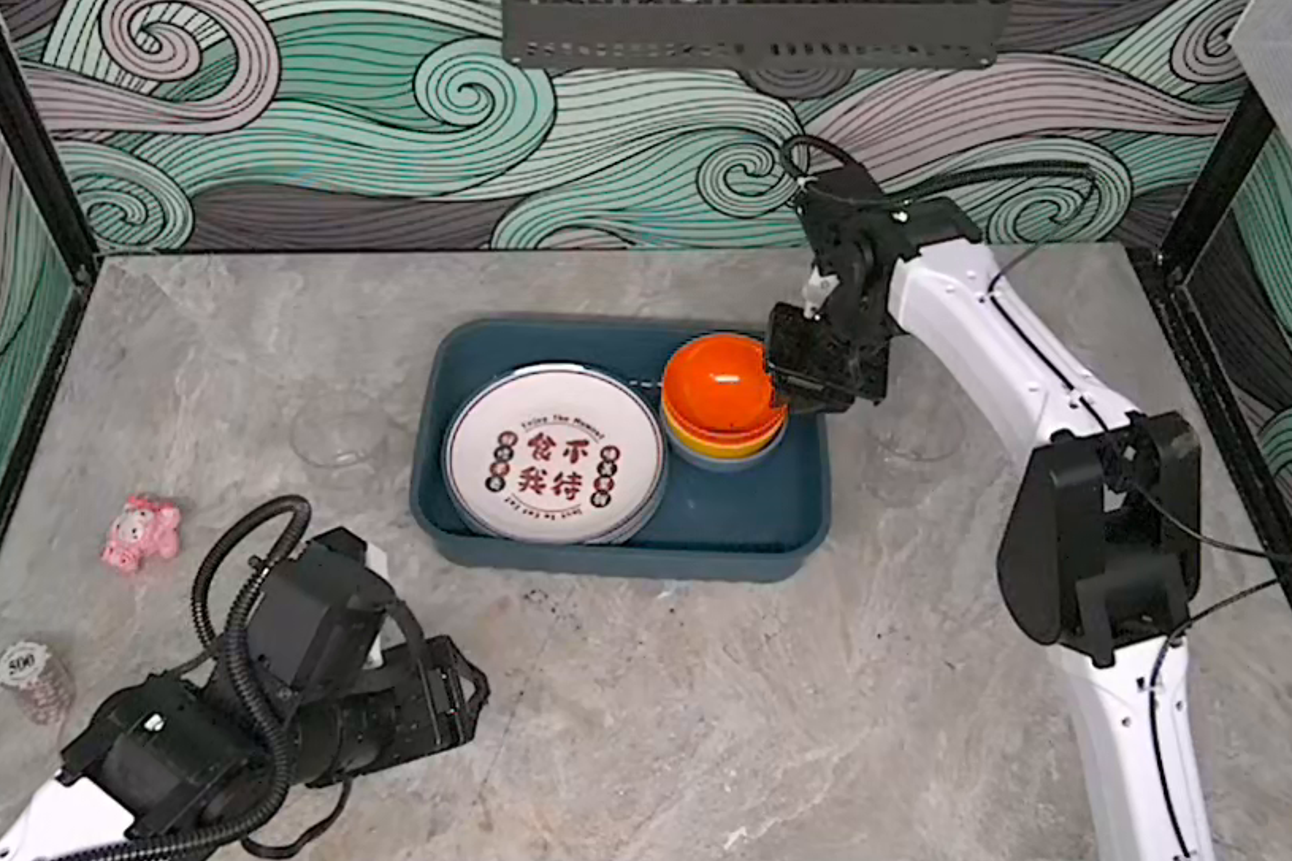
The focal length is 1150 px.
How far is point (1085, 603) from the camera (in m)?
0.635
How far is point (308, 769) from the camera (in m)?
0.616
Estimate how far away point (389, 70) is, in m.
1.130
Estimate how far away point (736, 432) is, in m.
1.018
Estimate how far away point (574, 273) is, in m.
1.244
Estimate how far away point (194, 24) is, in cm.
108.6
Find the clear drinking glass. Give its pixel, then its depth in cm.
(341, 447), 104.6 cm
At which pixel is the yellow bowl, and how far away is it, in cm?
(707, 454), 102.4 cm
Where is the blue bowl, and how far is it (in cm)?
(691, 457), 102.7 cm
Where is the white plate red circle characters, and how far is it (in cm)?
(560, 454), 104.4 cm
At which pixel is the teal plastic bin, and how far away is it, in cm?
(541, 441), 105.5 cm
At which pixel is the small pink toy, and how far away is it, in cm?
(146, 527), 98.5 cm
